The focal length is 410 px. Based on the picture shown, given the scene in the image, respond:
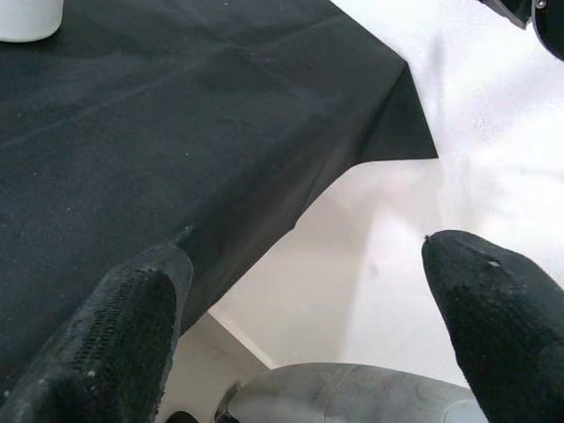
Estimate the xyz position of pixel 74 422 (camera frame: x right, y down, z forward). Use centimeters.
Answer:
(-3.0, 3.1, 5.9)

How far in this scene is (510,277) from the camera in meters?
0.072

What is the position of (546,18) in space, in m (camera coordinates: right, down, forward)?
(0.134, -0.098, 0.200)

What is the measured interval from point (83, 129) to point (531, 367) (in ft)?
0.815

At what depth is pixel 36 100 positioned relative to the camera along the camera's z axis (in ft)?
0.773

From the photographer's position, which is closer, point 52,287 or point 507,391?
point 507,391

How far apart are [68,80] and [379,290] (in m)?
0.519

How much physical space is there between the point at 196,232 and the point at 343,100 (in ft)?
0.769

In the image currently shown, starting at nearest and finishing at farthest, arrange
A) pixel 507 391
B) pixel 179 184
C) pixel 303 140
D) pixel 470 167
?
pixel 507 391, pixel 179 184, pixel 303 140, pixel 470 167

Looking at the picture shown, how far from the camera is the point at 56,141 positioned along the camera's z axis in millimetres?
227

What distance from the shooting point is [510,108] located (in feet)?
1.419

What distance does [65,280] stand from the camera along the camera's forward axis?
0.608 ft

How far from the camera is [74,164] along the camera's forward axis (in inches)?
8.81

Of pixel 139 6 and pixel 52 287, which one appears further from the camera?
pixel 139 6

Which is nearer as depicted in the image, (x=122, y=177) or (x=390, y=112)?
(x=122, y=177)

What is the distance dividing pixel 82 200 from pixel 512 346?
0.208 meters

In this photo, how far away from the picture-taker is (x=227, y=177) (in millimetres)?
271

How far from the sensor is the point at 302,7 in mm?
492

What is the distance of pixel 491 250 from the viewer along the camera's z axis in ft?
0.272

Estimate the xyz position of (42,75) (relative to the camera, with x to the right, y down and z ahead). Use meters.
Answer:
(-0.149, -0.084, 0.248)

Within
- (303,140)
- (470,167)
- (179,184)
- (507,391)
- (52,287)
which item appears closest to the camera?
(507,391)
